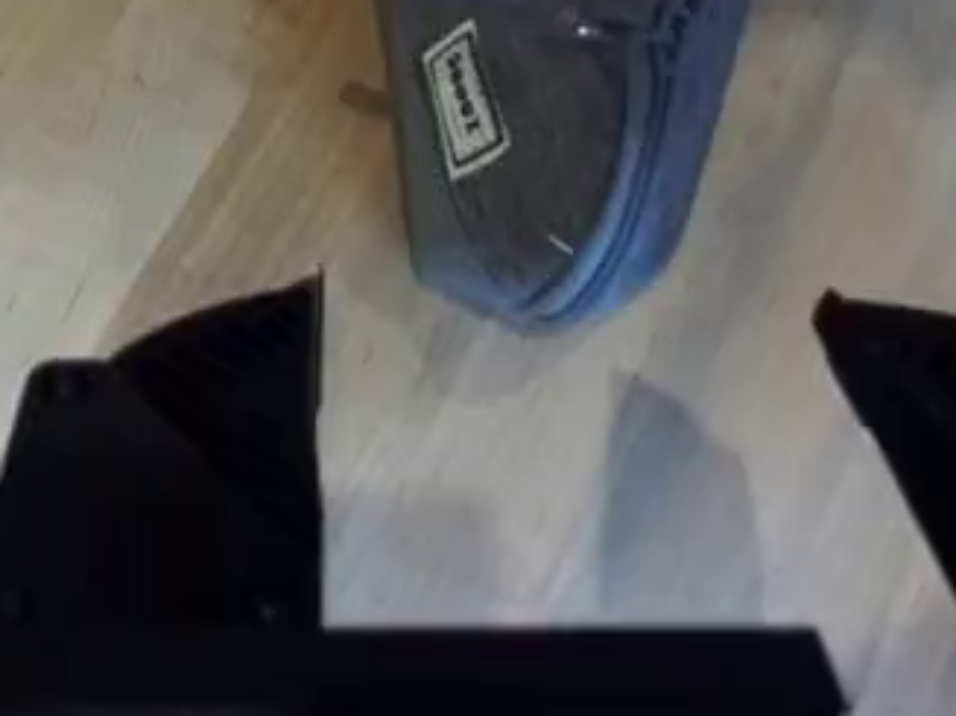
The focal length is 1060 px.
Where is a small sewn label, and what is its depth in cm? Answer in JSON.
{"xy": [472, 130], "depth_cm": 27.4}
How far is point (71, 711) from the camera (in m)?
0.096
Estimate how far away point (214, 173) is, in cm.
30.8
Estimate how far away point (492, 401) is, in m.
0.300
